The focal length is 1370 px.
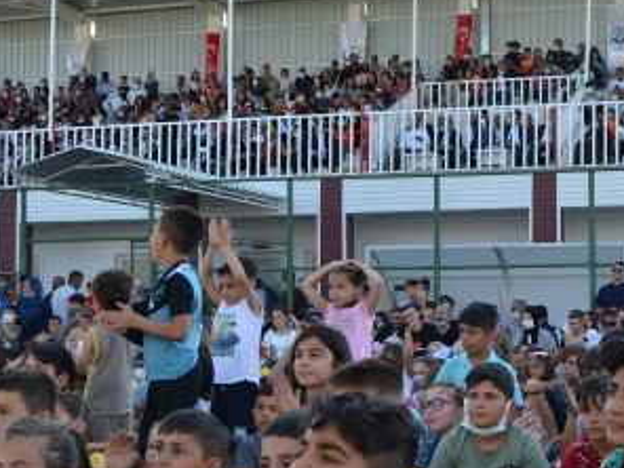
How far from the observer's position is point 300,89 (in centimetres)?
2386

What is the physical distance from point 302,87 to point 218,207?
5.48m

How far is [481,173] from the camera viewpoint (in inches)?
643

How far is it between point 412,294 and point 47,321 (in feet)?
14.3

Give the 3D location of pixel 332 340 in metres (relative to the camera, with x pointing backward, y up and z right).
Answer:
(-7.17, -0.56, 0.11)

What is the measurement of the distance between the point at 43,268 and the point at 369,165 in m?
6.12

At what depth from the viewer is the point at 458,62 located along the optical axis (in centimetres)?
2432

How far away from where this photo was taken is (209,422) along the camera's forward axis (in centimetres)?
547

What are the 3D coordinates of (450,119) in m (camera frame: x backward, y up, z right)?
(-20.39, 1.72, 2.06)

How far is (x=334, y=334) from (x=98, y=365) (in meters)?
1.89

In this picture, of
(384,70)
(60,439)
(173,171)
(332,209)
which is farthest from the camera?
(384,70)

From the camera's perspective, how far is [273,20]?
28.6 meters

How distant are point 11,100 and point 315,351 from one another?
21338mm

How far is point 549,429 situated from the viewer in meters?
8.89

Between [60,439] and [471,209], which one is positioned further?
[471,209]

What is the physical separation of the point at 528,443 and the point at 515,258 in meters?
9.50

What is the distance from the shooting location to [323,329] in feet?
23.9

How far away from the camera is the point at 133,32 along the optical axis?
30.0 meters

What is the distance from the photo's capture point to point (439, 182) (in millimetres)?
16619

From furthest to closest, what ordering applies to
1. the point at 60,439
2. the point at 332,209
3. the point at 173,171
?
the point at 332,209
the point at 173,171
the point at 60,439

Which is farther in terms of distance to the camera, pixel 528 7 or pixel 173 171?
pixel 528 7

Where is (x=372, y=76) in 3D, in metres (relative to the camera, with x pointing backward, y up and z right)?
(-24.31, 2.78, 1.07)

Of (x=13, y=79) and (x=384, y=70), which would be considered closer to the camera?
(x=384, y=70)
